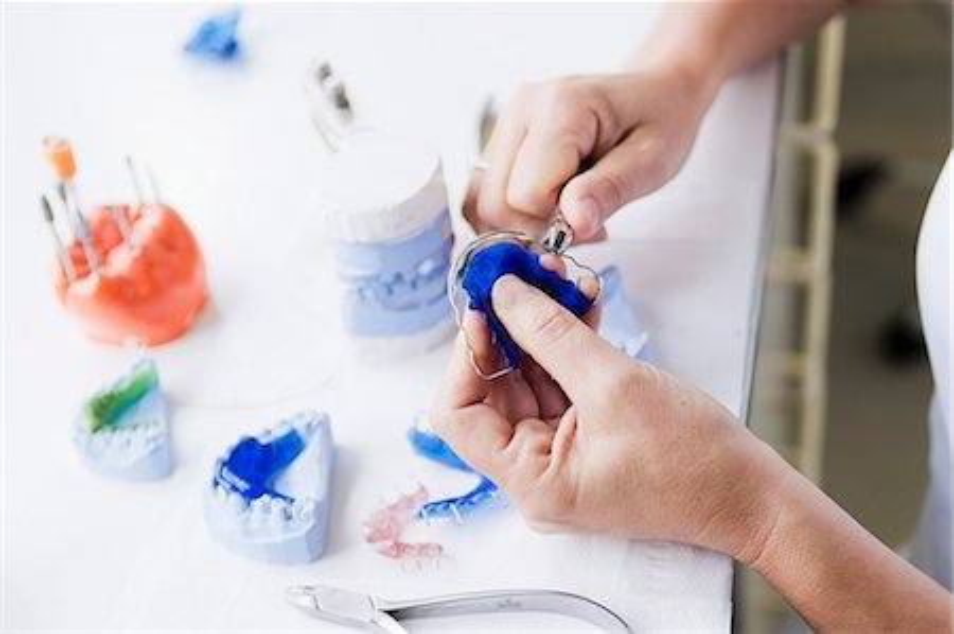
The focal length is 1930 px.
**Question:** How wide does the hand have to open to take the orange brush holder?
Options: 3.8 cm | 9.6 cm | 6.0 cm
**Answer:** 6.0 cm

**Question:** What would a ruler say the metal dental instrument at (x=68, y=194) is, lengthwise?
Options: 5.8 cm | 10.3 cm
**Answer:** 5.8 cm

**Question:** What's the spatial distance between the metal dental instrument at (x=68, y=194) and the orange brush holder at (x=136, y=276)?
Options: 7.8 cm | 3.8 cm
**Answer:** 7.8 cm

